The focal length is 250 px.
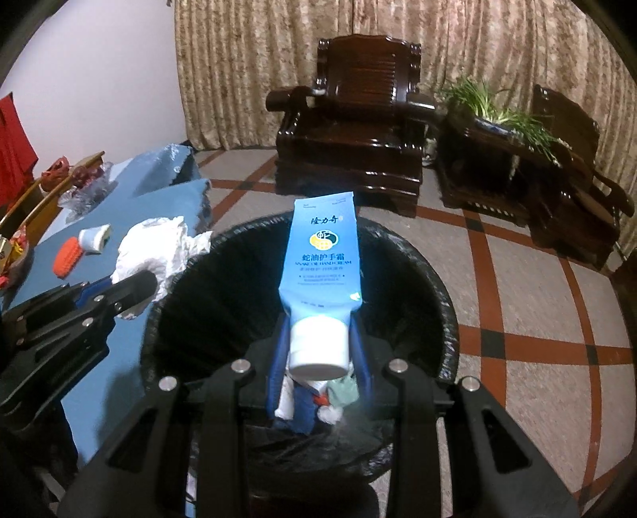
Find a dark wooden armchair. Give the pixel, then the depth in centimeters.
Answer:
(350, 119), 143.2 centimeters

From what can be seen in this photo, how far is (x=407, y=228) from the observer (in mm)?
1129

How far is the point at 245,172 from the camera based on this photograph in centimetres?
167.8

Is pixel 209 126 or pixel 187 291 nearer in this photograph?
pixel 187 291

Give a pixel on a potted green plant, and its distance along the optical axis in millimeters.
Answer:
[485,105], 906 millimeters

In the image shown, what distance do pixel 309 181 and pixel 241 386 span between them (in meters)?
1.28

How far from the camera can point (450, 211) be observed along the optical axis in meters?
1.23

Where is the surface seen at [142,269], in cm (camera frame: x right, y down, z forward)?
(-11.7, 0.6, 13.1)

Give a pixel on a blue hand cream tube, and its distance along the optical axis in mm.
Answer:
(322, 255), 150 mm

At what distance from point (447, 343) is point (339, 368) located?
155 millimetres

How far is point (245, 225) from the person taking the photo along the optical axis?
33.4 centimetres

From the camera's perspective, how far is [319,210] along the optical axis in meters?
0.18

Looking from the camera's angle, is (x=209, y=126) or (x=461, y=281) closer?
(x=461, y=281)

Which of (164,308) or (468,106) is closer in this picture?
(164,308)

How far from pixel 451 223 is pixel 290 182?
3.015 feet

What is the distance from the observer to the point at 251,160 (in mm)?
1838

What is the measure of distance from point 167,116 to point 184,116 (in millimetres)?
240

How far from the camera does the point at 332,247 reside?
15.4 cm

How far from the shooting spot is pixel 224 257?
0.32m

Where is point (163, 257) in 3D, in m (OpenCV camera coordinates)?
(-0.103, -0.003, 0.138)
